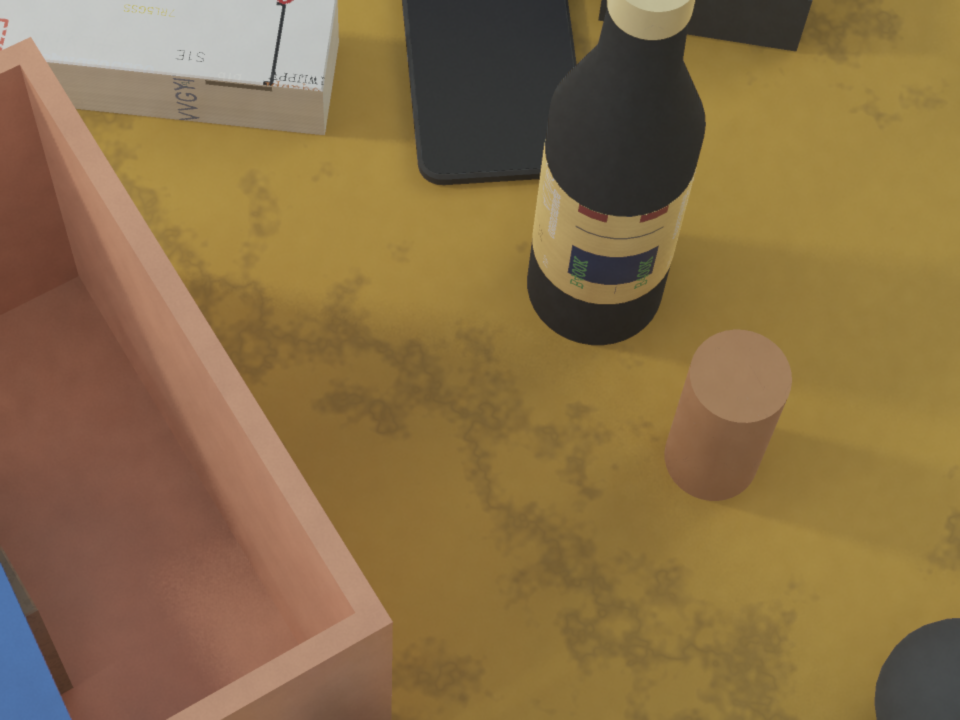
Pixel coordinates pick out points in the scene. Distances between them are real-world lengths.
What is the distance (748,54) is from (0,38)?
33.9cm

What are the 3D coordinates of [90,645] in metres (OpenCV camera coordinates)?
(-0.156, 0.114, 0.859)

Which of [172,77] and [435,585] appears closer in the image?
[435,585]

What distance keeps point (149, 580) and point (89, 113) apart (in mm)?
226

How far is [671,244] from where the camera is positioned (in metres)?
0.871

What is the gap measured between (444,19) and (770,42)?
15.1 centimetres

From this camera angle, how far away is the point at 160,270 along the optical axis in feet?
2.442

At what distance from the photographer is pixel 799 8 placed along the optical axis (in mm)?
964

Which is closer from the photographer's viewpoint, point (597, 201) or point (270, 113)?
point (597, 201)

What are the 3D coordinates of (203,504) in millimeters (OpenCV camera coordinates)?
(-114, 60, 886)

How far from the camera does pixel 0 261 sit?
883 millimetres

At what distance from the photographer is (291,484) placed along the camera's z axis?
2.338ft

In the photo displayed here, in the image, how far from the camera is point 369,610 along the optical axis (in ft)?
2.280

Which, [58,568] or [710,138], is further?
[710,138]

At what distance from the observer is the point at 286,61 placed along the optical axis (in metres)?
0.938

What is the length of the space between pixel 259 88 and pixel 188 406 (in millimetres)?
183

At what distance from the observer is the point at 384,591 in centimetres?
87.7

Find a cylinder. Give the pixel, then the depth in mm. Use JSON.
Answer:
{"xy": [727, 414], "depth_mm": 826}
